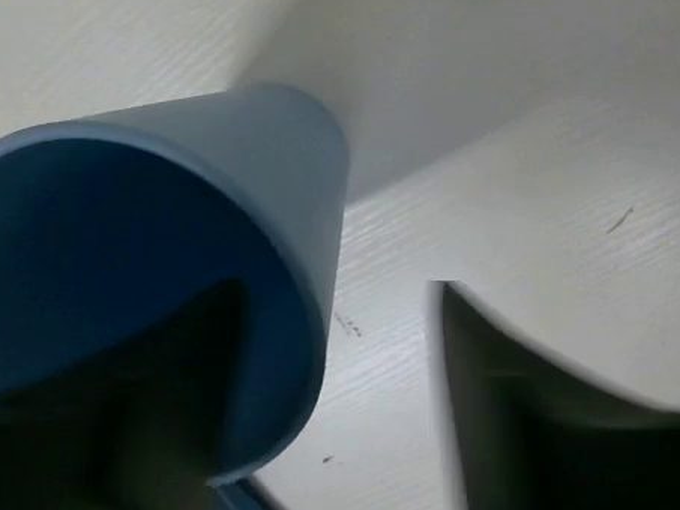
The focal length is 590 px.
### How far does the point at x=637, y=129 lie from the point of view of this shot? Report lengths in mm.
~209 millimetres.

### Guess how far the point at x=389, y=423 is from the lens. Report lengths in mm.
~284 millimetres.

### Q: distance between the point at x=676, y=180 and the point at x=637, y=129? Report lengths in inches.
~1.0 inches.

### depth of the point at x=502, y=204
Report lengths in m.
~0.229 metres.

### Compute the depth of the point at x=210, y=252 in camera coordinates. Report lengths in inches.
~8.4 inches.

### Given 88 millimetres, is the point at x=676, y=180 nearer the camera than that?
No.

